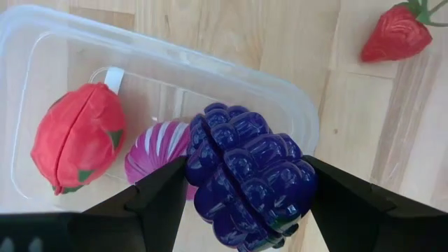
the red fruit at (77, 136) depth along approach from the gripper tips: 0.022 m.
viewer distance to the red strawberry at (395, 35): 0.132 m.
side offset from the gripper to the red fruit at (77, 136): Left: 0.095 m.
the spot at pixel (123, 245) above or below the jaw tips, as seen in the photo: Below.
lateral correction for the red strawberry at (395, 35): Right.
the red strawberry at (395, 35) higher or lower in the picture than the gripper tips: Higher.
